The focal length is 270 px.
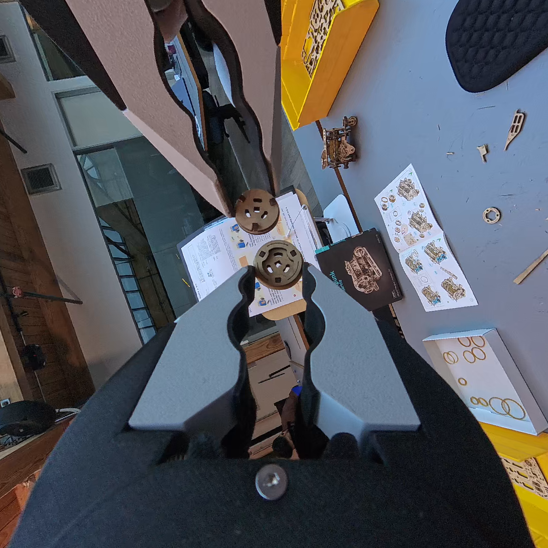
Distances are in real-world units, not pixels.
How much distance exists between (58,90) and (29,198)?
5.824 feet

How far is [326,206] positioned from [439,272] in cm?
45.9

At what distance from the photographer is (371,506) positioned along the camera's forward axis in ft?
0.143

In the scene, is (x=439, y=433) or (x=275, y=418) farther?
(x=275, y=418)

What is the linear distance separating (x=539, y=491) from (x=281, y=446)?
2897 millimetres

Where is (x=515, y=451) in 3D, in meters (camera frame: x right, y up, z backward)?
(0.408, -0.300, -0.427)

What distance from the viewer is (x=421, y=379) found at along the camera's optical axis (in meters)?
0.071

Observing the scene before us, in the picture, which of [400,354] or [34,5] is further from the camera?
[34,5]

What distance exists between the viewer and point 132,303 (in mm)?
4336

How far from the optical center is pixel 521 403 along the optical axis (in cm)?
47.9

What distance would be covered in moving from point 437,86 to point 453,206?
19.7cm

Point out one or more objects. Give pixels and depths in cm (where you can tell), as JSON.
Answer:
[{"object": "partly built wooden model", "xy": [338, 144], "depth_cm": 68.3}, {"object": "black box", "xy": [359, 270], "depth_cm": 69.7}, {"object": "loose ring", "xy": [491, 215]}, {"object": "instruction leaflet", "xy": [424, 238], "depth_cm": 57.5}, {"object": "grey table", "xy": [447, 144], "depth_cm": 47.3}, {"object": "stick", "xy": [540, 258], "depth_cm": 38.8}]

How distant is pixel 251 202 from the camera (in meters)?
0.157

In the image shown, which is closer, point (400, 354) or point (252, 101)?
point (400, 354)

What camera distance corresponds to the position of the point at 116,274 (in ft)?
13.585

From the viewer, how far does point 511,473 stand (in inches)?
21.25

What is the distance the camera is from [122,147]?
4.612m

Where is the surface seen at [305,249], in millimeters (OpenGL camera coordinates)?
(90, 66, -767)
